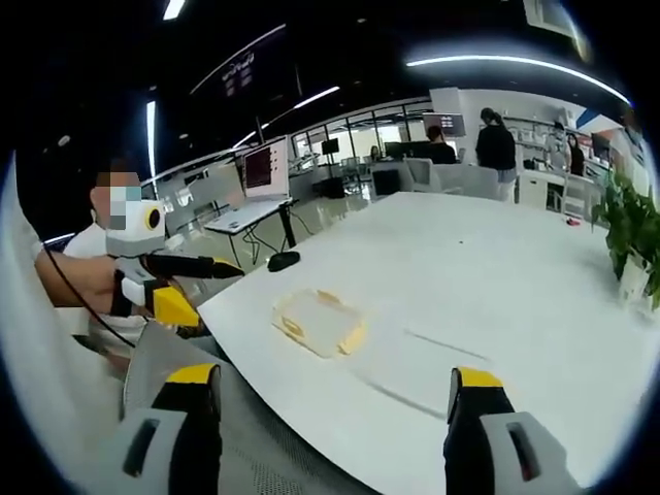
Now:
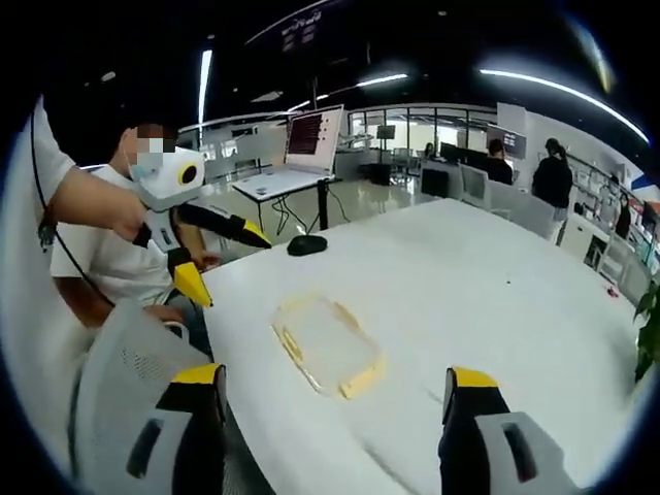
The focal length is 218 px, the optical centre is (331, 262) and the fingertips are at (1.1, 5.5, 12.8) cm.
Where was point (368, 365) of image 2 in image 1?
[356, 326]
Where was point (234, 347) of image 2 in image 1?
[245, 348]
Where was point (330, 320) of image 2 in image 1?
[317, 305]
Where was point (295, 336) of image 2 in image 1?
[294, 321]
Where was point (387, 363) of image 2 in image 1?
[371, 320]
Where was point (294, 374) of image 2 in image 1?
[300, 352]
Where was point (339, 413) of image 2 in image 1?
[342, 367]
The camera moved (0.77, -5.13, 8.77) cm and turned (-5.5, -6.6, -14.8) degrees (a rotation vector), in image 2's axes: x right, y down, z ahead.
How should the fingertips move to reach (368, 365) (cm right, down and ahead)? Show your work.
Same point in image 1: (356, 326)
Lens distortion: too large to triangulate
Depth ≈ 27.0 cm
Right of the camera ≈ 5.1 cm
Down from the camera ≈ 14.0 cm
Offset = (right, down, depth) - fingertips = (5.1, 14.0, 27.0) - (1.1, 5.5, 12.8) = (4.0, 8.5, 14.2) cm
Between the fingers? no
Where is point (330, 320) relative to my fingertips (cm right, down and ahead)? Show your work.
Same point in image 1: (317, 305)
Lens distortion: small
With the camera's turn undone = (317, 305) rotated by (5.5, 6.6, 14.8) degrees = (334, 282)
Disparity in y = 282 - 320 = -38 px
Pixels from centre = 282 - 262 = 20 px
Depth = (focal length · move down - pixels from centre · move ahead) / disparity = (218 · (-5.13) - 20 · 8.77) / (-38) = (-1118.34 - 175.4) / (-38) = -1293.74 / (-38) = 34.0 cm
Right of the camera ≈ -0.1 cm
Down from the camera ≈ 9.2 cm
Offset = (right, down, depth) - fingertips = (-0.1, 9.2, 34.0) - (1.1, 5.5, 12.8) = (-1.2, 3.7, 21.2) cm
Between the fingers? no
